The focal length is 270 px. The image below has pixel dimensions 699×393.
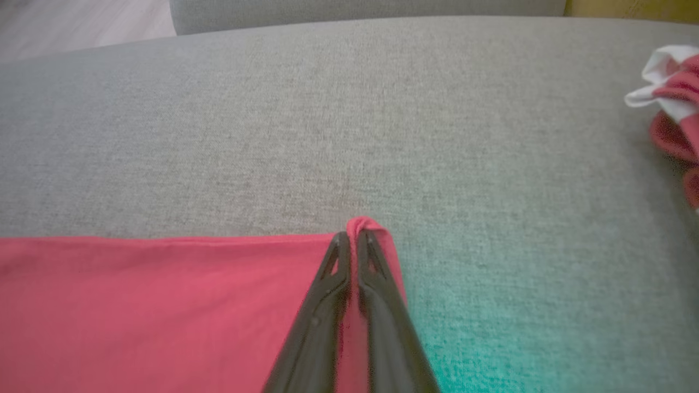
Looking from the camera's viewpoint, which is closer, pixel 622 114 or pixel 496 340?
pixel 496 340

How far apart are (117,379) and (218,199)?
0.076 metres

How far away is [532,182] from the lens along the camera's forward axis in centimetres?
11.4

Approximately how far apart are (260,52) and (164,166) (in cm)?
10.5

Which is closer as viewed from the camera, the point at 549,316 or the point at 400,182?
the point at 549,316

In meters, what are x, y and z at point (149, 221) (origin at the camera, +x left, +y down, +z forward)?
(0.092, 0.002, 0.121)

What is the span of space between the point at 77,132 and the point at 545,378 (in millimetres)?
264

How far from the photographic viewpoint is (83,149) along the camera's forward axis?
14.9cm

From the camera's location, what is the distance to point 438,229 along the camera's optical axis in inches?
4.24

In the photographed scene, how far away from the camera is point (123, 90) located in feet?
0.572

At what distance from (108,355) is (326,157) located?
0.380ft

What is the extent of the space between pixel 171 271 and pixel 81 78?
0.656ft

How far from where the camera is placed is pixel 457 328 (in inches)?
3.64

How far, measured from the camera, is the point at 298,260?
10.6 centimetres

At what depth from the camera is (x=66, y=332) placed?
0.100 m

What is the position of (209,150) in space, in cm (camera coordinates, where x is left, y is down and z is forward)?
(7.2, -3.5, 13.7)

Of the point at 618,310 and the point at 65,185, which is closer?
the point at 618,310

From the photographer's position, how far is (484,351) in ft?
0.292

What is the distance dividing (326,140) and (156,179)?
8.7 centimetres

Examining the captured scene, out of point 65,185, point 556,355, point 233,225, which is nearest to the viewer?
point 556,355

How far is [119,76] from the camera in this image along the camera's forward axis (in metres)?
0.185

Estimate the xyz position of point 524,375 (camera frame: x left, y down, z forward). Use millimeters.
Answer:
(-57, 51, 85)

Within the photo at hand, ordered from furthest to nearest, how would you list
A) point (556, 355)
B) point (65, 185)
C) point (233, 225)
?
1. point (65, 185)
2. point (233, 225)
3. point (556, 355)
